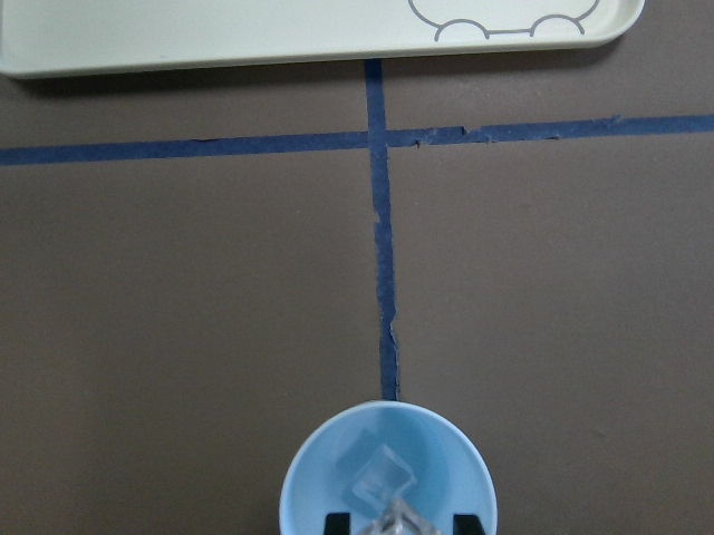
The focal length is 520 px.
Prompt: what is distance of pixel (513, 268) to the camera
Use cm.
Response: Roughly 27.8 cm

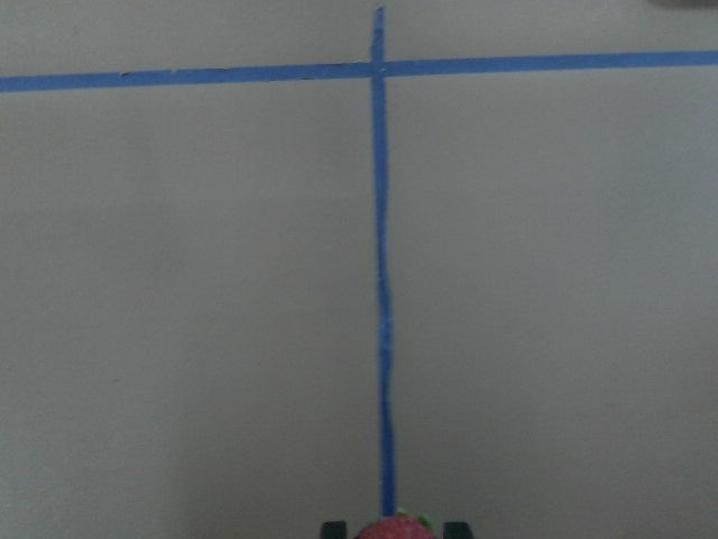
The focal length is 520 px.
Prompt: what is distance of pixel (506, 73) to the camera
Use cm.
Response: Roughly 33.6 cm

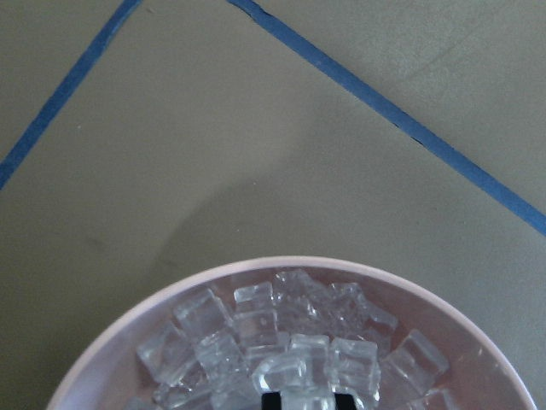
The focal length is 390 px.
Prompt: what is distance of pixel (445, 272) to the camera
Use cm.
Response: Roughly 24.5 cm

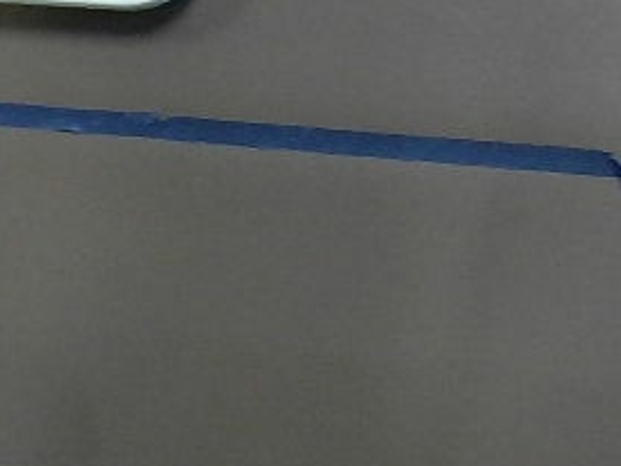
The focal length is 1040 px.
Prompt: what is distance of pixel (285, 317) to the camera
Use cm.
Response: Roughly 40.1 cm

